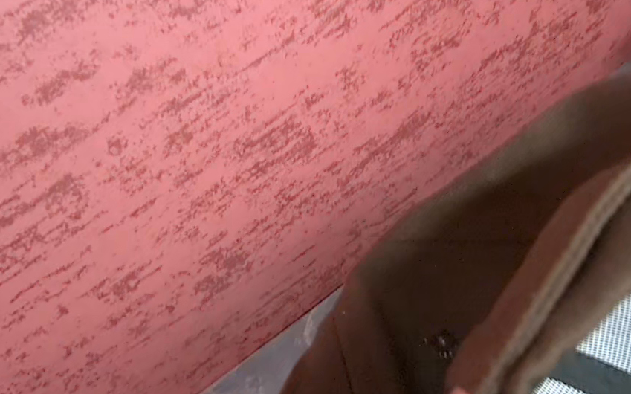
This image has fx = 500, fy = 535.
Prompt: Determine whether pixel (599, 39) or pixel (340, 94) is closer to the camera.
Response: pixel (340, 94)

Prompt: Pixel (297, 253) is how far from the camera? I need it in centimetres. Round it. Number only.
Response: 58

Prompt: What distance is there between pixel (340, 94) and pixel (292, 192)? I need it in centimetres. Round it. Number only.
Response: 11

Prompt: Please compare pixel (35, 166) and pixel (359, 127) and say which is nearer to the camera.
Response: pixel (35, 166)

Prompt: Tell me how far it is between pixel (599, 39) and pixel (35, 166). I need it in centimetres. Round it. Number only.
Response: 63

